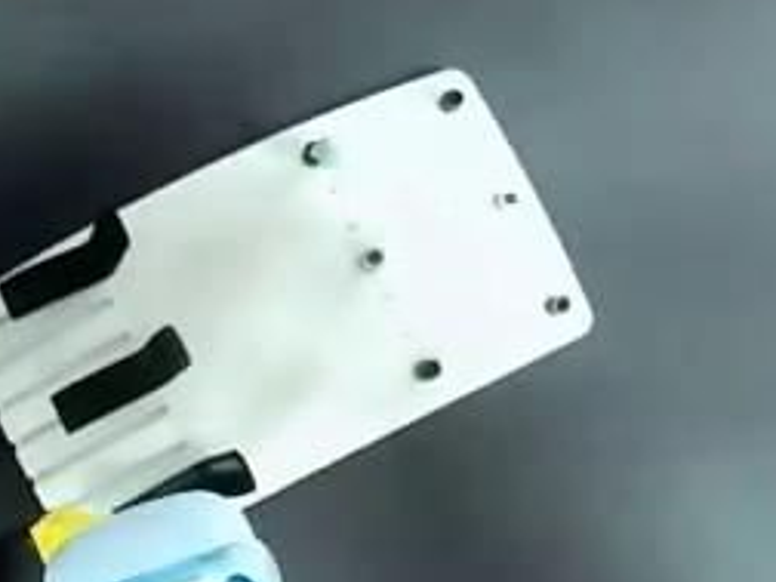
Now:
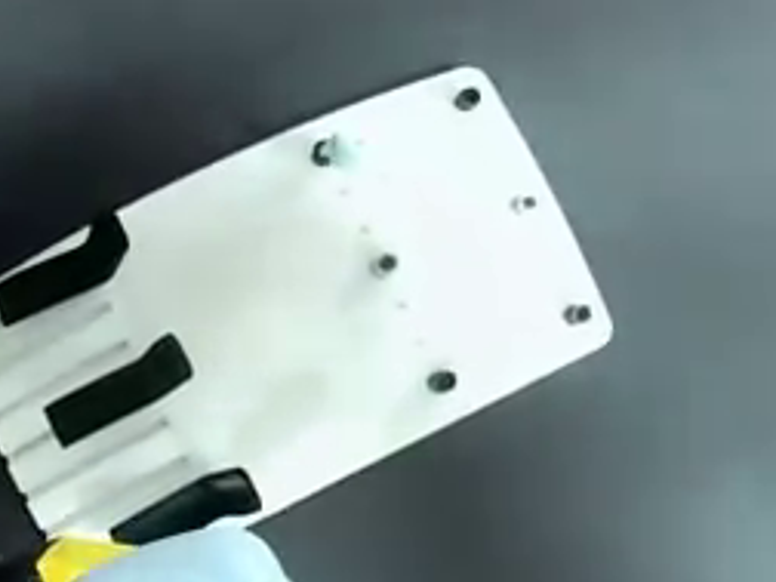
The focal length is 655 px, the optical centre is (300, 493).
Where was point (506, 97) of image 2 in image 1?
[488, 98]
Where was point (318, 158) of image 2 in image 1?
[308, 159]
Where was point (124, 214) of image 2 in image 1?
[125, 213]
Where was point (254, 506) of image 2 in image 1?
[247, 488]
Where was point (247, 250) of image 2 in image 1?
[241, 247]
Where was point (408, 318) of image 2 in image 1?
[394, 310]
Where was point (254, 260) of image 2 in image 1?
[247, 256]
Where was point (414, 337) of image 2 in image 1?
[401, 328]
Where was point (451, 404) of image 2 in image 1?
[435, 392]
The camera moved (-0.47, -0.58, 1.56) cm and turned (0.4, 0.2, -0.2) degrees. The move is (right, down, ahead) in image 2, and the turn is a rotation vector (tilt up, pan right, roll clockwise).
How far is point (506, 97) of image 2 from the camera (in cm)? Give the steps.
Same point in image 1: (488, 98)
Lens distortion: too large to triangulate
Depth ≈ 28.3 cm
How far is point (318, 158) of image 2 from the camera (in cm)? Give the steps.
Same point in image 1: (308, 159)
Lens distortion: too large to triangulate
Depth ≈ 27.4 cm
